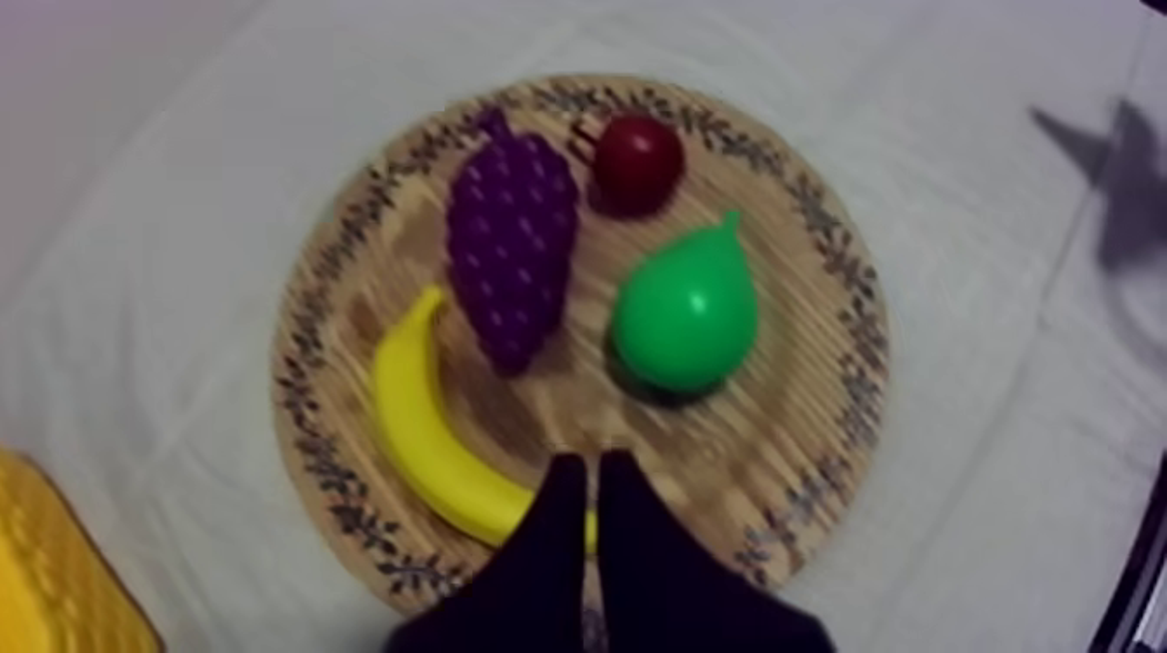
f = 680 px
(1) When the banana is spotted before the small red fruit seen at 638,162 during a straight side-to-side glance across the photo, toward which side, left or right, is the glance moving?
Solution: right
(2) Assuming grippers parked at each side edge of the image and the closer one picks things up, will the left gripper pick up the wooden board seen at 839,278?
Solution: no
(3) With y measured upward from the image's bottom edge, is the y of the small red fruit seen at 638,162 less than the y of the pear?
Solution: no
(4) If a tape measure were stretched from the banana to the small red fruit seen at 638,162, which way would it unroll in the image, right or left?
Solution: right
